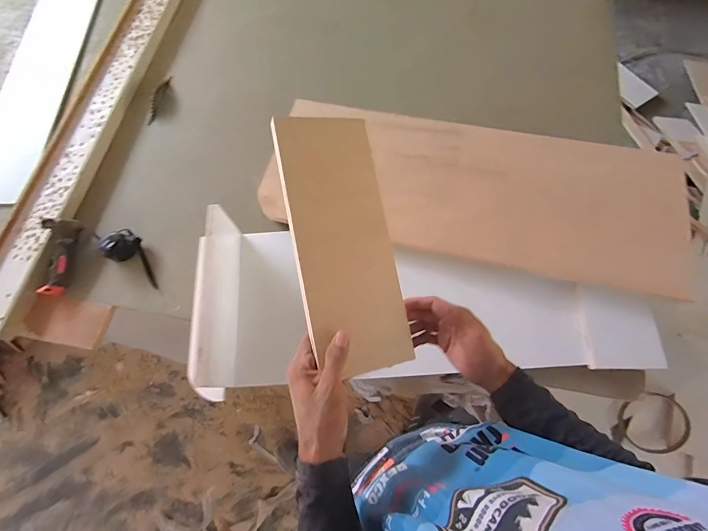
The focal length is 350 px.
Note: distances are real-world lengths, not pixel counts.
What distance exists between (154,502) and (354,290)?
133.5 centimetres

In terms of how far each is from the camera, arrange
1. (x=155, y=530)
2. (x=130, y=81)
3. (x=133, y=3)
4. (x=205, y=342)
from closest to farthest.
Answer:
(x=205, y=342), (x=130, y=81), (x=133, y=3), (x=155, y=530)

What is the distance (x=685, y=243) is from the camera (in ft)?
2.448

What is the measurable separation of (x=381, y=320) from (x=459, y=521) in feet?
0.696

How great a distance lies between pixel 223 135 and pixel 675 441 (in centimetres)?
143.4

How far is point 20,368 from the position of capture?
1.377m

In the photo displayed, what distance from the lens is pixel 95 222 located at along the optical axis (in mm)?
740

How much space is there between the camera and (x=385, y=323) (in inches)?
17.24

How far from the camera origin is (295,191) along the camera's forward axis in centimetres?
41.0

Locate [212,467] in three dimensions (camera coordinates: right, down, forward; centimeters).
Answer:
(-51.7, 73.6, 127.3)

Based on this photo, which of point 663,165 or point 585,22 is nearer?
point 663,165

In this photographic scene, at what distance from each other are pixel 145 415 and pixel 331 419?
4.350 ft

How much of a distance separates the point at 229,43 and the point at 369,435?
52.28 inches

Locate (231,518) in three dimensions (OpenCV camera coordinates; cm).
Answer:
(-43.0, 88.9, 122.7)

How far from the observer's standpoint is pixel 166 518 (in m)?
1.212

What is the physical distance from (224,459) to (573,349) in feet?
4.029

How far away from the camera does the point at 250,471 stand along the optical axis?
50.32 inches

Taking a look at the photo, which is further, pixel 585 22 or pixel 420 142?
pixel 585 22

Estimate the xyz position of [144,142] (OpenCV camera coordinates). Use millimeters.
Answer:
(-495, -290, 826)

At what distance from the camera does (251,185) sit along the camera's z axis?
2.630 ft

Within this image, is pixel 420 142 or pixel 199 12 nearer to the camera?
pixel 420 142

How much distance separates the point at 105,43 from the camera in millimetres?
907

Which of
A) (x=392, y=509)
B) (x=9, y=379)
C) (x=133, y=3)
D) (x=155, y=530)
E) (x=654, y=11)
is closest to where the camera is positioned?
(x=392, y=509)
